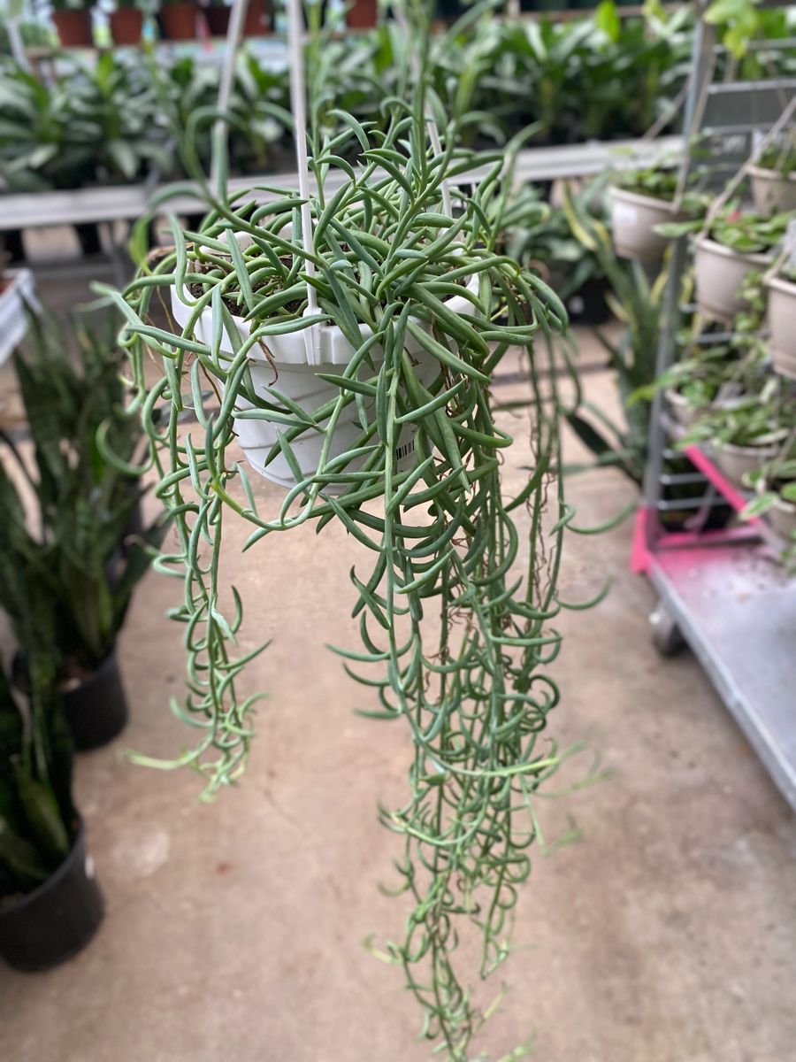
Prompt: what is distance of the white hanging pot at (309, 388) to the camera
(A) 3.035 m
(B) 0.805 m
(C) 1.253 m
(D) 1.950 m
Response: B

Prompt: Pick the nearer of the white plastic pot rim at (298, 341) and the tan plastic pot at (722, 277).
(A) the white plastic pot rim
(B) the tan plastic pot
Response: A

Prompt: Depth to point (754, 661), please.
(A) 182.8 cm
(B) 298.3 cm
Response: A

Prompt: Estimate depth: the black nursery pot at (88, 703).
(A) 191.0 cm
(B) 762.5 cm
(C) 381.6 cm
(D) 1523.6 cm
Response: A

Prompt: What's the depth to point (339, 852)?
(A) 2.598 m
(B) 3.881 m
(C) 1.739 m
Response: C

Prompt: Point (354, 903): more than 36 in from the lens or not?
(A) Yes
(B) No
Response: A

